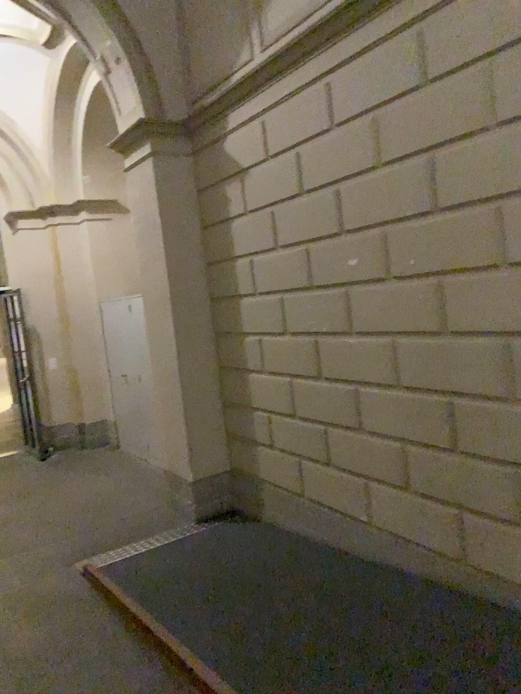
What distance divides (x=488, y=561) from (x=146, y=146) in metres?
3.55

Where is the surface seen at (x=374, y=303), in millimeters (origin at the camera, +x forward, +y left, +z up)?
(3049, -609, 189)

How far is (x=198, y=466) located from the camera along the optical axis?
15.2 feet

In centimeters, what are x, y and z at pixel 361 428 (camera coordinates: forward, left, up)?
(328, -58, -51)

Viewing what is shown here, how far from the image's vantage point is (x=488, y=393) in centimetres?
252

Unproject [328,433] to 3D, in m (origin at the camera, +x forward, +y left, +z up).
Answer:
(3.55, -0.42, -0.58)

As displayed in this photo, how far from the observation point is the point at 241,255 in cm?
414

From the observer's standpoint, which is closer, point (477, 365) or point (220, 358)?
point (477, 365)

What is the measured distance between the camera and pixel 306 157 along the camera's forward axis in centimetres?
337

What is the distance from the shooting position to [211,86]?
166 inches

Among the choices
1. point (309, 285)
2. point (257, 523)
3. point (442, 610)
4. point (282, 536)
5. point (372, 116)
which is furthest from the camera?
point (257, 523)

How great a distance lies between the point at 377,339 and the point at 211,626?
5.50 ft

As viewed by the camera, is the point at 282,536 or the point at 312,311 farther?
the point at 282,536

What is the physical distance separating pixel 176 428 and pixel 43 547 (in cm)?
133

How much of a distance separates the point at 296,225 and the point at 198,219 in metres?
1.25

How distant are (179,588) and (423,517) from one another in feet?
4.80

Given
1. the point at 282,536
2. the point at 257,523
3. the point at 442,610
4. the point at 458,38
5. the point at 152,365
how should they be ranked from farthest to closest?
the point at 152,365 → the point at 257,523 → the point at 282,536 → the point at 442,610 → the point at 458,38

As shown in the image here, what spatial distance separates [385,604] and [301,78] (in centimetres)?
284

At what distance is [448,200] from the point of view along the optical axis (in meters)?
2.56

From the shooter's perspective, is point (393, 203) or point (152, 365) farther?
point (152, 365)

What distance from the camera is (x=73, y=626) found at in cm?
326

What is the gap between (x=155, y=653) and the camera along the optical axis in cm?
282

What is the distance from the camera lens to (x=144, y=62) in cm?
433
